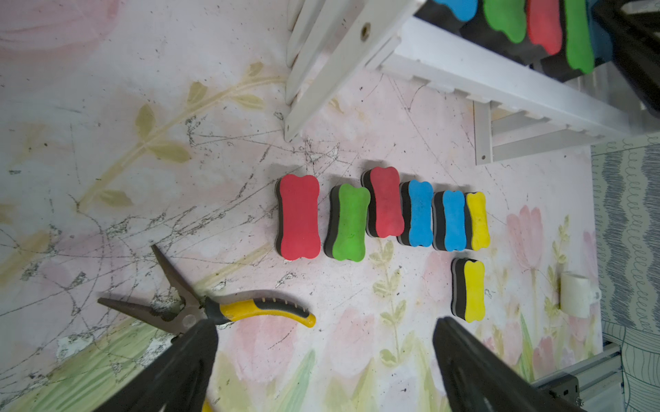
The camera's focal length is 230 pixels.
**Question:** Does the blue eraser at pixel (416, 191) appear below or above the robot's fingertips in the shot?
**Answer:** above

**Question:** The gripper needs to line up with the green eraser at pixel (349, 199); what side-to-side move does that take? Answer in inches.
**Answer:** 0.9 in right

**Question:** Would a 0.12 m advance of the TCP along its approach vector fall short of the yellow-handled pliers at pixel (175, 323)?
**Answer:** no

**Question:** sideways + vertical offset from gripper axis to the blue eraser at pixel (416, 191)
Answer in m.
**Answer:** 0.105 m right and 0.024 m down

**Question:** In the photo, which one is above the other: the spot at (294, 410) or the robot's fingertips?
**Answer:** the robot's fingertips

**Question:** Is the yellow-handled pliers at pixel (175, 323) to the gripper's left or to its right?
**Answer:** left

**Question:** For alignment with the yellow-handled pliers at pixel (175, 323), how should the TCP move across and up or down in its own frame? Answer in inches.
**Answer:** 4.4 in left and 2.6 in down

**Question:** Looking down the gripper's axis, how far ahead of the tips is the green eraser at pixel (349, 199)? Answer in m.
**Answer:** 0.145 m

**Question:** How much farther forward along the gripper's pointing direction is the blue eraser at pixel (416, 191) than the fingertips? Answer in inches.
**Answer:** 7.1 in

